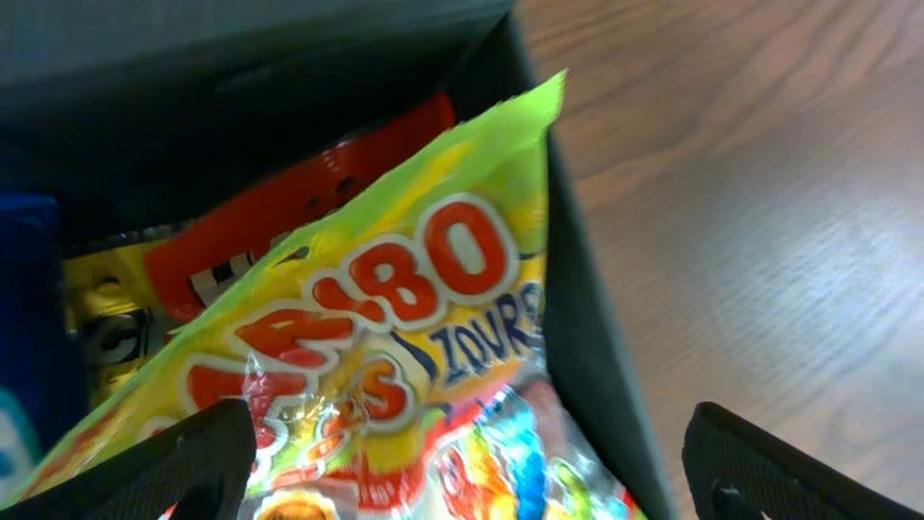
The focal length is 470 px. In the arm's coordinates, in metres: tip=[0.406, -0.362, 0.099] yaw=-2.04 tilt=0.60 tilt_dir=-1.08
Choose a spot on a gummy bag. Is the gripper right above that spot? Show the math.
Gummy bag: at (370, 332)
Going straight down, the gripper lands at: (426, 396)
Gap right in the picture ≈ -0.014 m
Gap up in the picture ≈ 0.017 m
Picture right, in the arm's axes = (cos(yaw), sin(yaw)) = (cos(-2.04), sin(-2.04)) = (-0.452, -0.892)
Picture up, in the arm's axes = (-sin(yaw), cos(yaw)) = (0.892, -0.452)
Move = gap right × picture right + gap up × picture up = -0.014 × (-0.452, -0.892) + 0.017 × (0.892, -0.452) = (0.021, 0.005) m
Target = tip + move = (0.406, -0.362) + (0.021, 0.005) = (0.427, -0.357) m
Length of the move = √(0.021² + 0.005²) = 0.022 m
Lined up (within 0.02 m)? 0.022 ≥ 0.02, so no
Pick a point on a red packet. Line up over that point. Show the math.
Red packet: at (197, 265)
Going straight down, the gripper lands at: (426, 396)
Gap right in the picture ≈ -0.056 m
Gap up in the picture ≈ 0.033 m
Picture right, in the arm's axes = (cos(yaw), sin(yaw)) = (cos(-2.04), sin(-2.04)) = (-0.452, -0.892)
Picture up, in the arm's axes = (-sin(yaw), cos(yaw)) = (0.892, -0.452)
Move = gap right × picture right + gap up × picture up = -0.056 × (-0.452, -0.892) + 0.033 × (0.892, -0.452) = (0.055, 0.035) m
Target = tip + move = (0.406, -0.362) + (0.055, 0.035) = (0.461, -0.327) m
Length of the move = √(0.055² + 0.035²) = 0.065 m
Lined up to begin with (within 0.02 m)? 0.065 ≥ 0.02, so no
